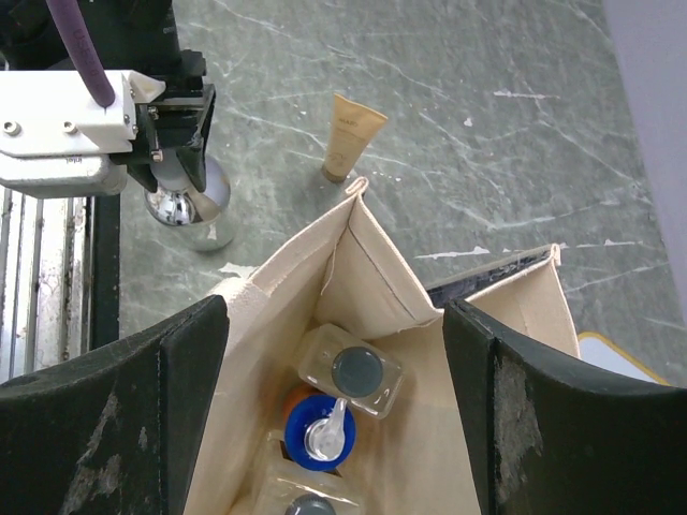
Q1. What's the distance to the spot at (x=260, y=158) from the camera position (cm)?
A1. 50.2 cm.

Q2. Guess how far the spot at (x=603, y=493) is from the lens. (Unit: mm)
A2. 64 mm.

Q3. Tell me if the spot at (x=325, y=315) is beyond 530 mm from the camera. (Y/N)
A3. N

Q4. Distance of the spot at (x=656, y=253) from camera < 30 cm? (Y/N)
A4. N

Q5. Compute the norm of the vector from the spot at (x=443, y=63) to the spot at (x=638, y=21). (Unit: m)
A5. It comes to 0.304 m.

